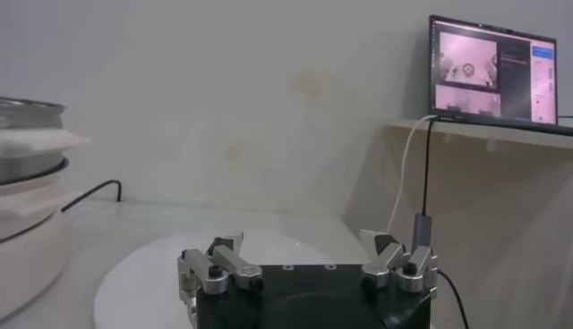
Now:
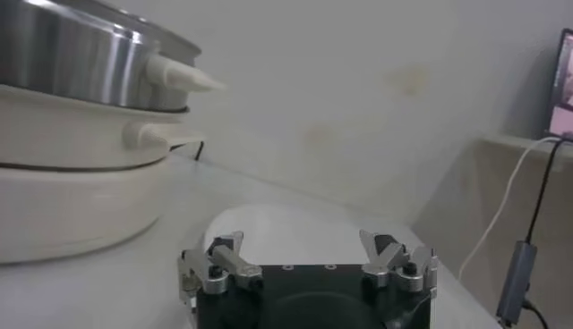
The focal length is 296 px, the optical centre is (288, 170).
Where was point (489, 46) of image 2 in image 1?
[372, 40]
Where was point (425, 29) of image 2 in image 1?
[312, 33]
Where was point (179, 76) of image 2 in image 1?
[17, 147]
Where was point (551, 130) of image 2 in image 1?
[437, 106]
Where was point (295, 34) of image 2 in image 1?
[188, 60]
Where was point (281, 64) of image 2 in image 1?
[182, 91]
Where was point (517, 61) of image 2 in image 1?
[400, 48]
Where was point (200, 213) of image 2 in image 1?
[111, 260]
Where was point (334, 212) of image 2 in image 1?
[263, 222]
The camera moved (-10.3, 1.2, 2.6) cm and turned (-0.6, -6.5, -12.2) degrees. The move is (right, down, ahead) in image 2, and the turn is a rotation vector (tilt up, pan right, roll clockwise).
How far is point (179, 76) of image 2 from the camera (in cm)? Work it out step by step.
Same point in image 1: (17, 147)
Lens distortion: small
Without the rotation = (17, 147) rotated by (0.6, 6.5, 12.2) degrees = (83, 97)
Parallax in x = 83 − 179 = -96 px
Pixels from centre = 83 − 288 = -205 px
Depth = (focal length × move right − pixels from centre × move ahead) / parallax = (296 × (-10.3) − (-205) × 2.6) / (-96) = (-3048.8 − (-533)) / (-96) = -2515.8 / (-96) = 26.2 cm
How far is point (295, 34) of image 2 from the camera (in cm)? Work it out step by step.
Same point in image 1: (188, 60)
Lens distortion: small
Without the rotation = (188, 60) rotated by (0.6, 6.5, 12.2) degrees = (249, 45)
Parallax in x = 249 − 295 = -46 px
Pixels from centre = 249 − 288 = -39 px
Depth = (focal length × move right − pixels from centre × move ahead) / parallax = (296 × (-10.3) − (-39) × 2.6) / (-46) = (-3048.8 − (-101.4)) / (-46) = -2947.4 / (-46) = 64.1 cm
